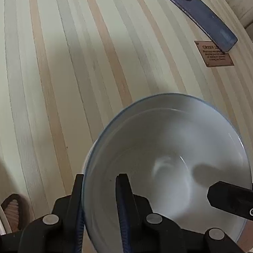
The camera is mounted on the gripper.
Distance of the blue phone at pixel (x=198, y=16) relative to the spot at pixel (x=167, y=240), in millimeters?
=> The real-world distance between the spot at pixel (x=167, y=240) and the blue phone at pixel (x=198, y=16) is approximately 361 mm.
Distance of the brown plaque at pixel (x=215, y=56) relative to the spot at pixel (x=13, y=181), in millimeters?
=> The real-world distance between the spot at pixel (x=13, y=181) and the brown plaque at pixel (x=215, y=56) is approximately 335 mm.
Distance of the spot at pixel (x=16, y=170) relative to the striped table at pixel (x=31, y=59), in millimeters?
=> The real-world distance between the striped table at pixel (x=31, y=59) and the spot at pixel (x=16, y=170) is approximately 128 mm.
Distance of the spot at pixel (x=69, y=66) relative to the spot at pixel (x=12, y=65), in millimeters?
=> The real-world distance between the spot at pixel (x=12, y=65) and the spot at pixel (x=69, y=66) is approximately 68 mm.
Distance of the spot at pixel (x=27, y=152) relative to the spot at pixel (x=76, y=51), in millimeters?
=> The real-world distance between the spot at pixel (x=76, y=51) and the spot at pixel (x=27, y=152) is approximately 132 mm.
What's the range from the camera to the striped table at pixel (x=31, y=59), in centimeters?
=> Along the camera's viewing axis, the striped table at pixel (x=31, y=59) is 21.1 cm out.
